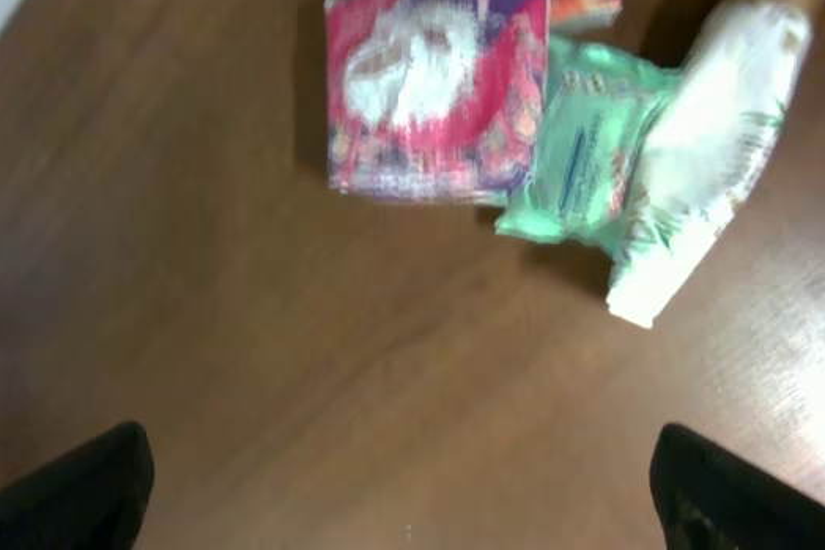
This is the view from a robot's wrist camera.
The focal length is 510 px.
[INFO] gripper line to the green pack seen at (610, 90), vertical (wrist cam): Up 0.040 m
[INFO] the green pack seen at (610, 90) approach depth from the gripper tips: 0.244 m
[INFO] the green pack seen at (610, 90) horizontal offset from tool tip: Right 0.126 m
